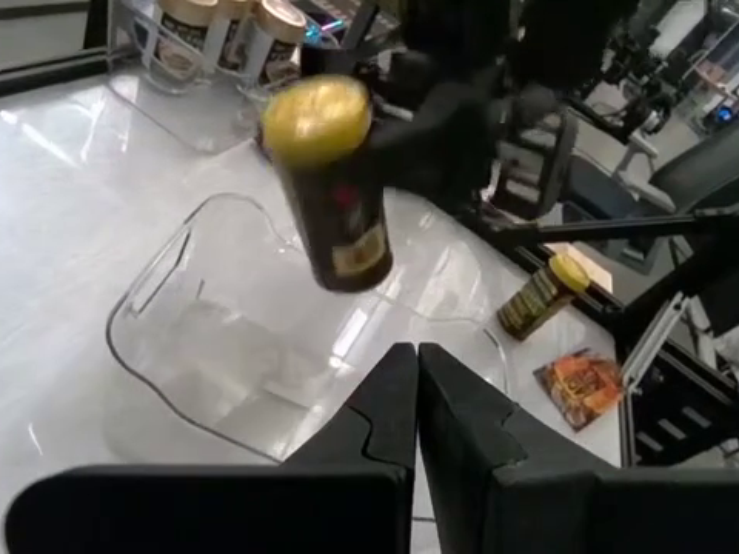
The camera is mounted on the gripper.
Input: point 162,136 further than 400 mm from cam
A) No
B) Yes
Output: B
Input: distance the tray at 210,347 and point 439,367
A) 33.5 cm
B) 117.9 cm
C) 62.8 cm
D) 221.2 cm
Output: A
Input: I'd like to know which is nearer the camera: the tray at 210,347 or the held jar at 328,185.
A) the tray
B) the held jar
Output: B
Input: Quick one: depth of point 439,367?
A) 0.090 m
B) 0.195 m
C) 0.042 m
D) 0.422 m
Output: A
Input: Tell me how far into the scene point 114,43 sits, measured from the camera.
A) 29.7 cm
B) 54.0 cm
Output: B
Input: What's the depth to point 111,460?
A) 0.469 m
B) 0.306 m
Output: B
